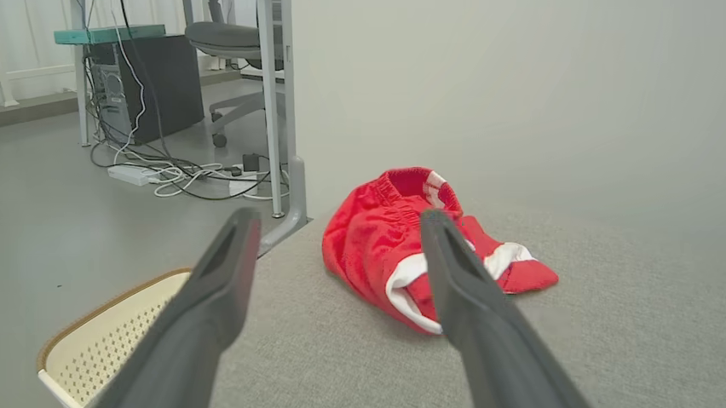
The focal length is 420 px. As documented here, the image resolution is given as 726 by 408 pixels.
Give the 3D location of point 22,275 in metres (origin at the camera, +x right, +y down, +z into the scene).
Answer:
(-0.876, 0.186, 1.037)

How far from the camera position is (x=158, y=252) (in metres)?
1.121

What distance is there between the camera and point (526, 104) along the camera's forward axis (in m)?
0.751

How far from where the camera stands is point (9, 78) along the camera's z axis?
87.24 inches

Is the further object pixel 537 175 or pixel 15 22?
pixel 15 22

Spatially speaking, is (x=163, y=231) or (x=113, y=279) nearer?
(x=113, y=279)

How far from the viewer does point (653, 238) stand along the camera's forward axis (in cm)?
44.9

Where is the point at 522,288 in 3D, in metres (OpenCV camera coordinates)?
(0.127, 0.067, 0.336)

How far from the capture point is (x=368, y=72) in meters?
0.874

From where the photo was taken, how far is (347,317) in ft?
1.079

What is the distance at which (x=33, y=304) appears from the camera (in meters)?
0.937

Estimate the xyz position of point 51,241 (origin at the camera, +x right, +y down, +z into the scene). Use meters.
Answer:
(-0.908, 0.110, 1.181)

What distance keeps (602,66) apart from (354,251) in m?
0.574

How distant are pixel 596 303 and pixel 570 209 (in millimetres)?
491

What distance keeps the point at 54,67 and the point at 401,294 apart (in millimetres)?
2925

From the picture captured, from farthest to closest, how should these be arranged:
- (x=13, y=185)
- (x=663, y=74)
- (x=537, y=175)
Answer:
1. (x=13, y=185)
2. (x=537, y=175)
3. (x=663, y=74)

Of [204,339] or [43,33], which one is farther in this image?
[43,33]

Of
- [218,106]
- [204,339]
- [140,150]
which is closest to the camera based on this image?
[204,339]

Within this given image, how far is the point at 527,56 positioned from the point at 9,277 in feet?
4.303

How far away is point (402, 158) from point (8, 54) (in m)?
2.529

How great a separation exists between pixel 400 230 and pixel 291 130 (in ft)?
2.433

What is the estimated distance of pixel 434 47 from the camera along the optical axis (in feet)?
2.588

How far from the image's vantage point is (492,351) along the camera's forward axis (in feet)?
0.225
